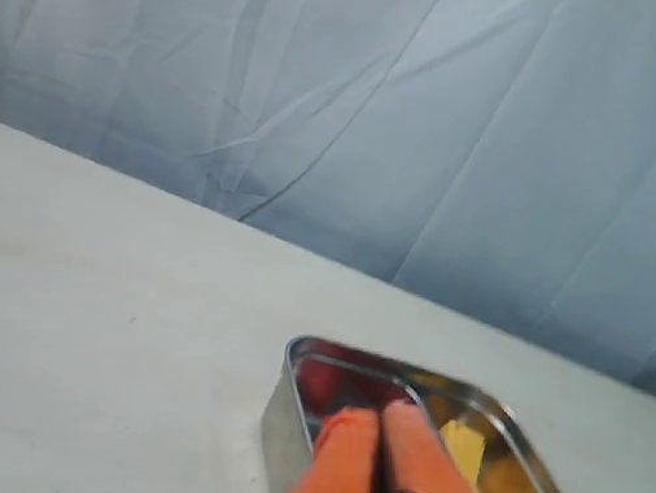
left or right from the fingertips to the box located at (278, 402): left
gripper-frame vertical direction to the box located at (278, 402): down
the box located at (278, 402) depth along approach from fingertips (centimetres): 27
